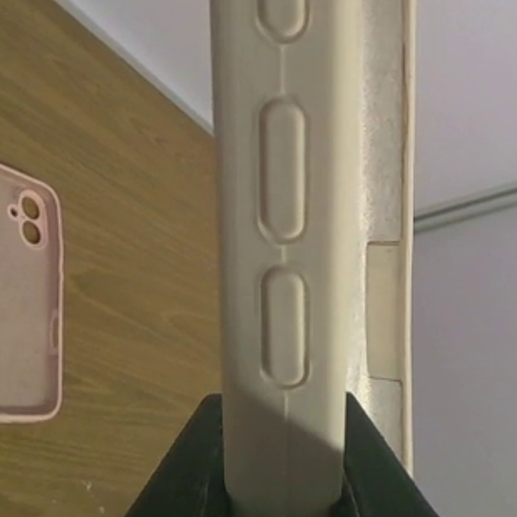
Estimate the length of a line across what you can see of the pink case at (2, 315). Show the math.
True size ≈ 15.4 cm
Opposite edges: (1, 421), (5, 167)
Apparent size = sqrt((5 - 1)^2 + (421 - 167)^2) = 254 px
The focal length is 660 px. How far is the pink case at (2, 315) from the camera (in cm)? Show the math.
Distance = focal length * true size / apparent size = 660 * 15.4 / 254 = 40.0 cm
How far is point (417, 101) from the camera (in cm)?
74.7
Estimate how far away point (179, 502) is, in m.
0.06
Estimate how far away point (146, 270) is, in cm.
52.9
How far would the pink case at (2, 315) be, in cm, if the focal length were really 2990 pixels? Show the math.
Distance = focal length * true size / apparent size = 2990 * 15.4 / 254 = 181.3 cm
